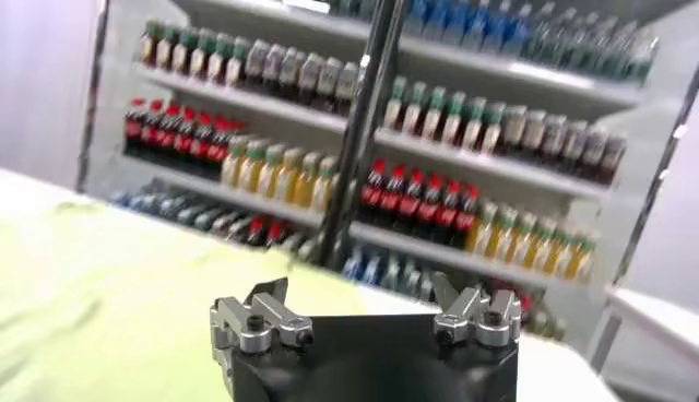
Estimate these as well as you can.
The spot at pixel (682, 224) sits 143.9 cm from the camera.
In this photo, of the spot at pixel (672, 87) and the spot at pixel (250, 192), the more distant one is the spot at pixel (672, 87).
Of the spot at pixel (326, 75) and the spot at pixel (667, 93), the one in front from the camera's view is the spot at pixel (326, 75).
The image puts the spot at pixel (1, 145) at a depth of 159.2 cm.
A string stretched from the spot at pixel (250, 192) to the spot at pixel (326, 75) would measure 34.7 cm.
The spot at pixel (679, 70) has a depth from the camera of 115.3 cm.
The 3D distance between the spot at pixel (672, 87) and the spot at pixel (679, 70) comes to 5.3 cm.
